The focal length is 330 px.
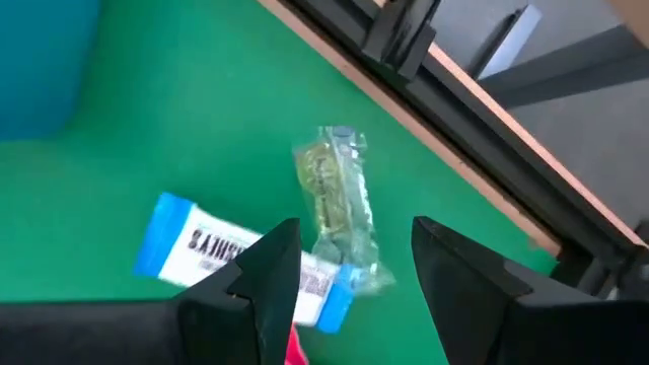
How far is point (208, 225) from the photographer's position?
0.455ft

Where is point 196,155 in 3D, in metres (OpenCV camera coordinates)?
(-0.055, -0.011, 0.144)

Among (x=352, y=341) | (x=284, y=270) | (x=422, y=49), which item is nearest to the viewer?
(x=284, y=270)

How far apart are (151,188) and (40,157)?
0.044 metres

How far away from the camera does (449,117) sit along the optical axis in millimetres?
152

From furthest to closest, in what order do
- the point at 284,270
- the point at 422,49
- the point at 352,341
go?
1. the point at 352,341
2. the point at 422,49
3. the point at 284,270

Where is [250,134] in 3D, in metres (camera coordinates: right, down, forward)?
(-0.032, -0.021, 0.148)

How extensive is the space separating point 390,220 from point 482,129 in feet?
0.203

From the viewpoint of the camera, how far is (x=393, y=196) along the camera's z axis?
0.162 meters

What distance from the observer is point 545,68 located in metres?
0.163

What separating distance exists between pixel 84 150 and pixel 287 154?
8.5 centimetres

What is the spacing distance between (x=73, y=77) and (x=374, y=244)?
5.72 inches

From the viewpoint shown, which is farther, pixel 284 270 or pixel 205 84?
pixel 205 84

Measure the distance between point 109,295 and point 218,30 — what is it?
0.124 meters

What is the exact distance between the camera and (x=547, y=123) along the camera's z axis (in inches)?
6.35

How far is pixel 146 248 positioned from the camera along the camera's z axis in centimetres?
13.1

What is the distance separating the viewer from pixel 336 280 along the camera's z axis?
0.153 metres

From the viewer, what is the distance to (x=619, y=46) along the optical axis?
0.174 meters

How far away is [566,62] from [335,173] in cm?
13.3

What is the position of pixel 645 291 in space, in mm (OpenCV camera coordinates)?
(173, 59, 174)

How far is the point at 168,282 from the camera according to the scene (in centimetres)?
14.4

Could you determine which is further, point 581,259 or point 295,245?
point 581,259
